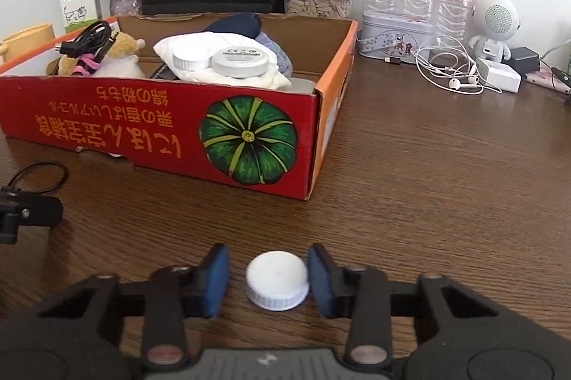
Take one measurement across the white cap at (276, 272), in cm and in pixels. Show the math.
True size: about 2.7 cm
Edges: (274, 250), (280, 311)
Size in pixels = sqrt((280 - 274)^2 + (311 - 250)^2) = 61 px
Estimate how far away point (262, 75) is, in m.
0.234
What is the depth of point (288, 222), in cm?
19.7
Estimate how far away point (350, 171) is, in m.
0.238
